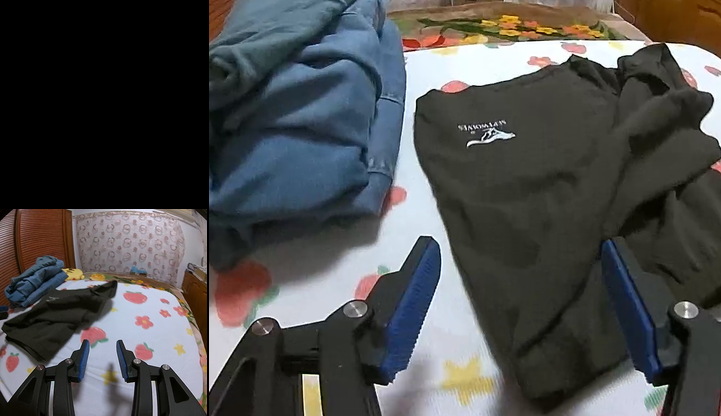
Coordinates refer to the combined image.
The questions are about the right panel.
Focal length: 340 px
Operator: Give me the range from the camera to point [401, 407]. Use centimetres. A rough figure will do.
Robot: Maybe 13 centimetres.
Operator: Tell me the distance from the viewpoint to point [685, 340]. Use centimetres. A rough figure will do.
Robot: 6 centimetres.
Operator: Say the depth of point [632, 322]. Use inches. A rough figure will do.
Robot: It's roughly 3 inches from the lens.
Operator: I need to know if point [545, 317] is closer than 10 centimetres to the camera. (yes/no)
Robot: No.
